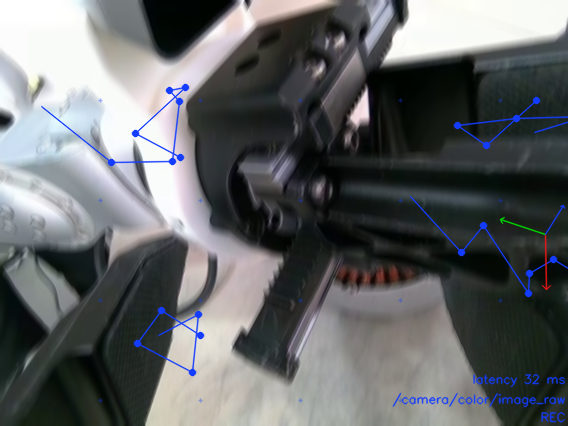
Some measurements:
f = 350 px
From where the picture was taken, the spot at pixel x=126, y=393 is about 6.3 cm away.
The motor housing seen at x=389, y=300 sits 14.9 cm from the camera.
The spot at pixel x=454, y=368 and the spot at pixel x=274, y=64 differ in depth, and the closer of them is the spot at pixel x=274, y=64.
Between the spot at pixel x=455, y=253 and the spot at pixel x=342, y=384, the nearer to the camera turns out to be the spot at pixel x=455, y=253.
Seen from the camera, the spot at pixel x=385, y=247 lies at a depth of 6.9 cm.
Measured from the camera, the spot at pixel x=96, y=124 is 10.7 cm away.
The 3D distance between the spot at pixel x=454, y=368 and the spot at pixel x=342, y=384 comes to 4.8 cm.
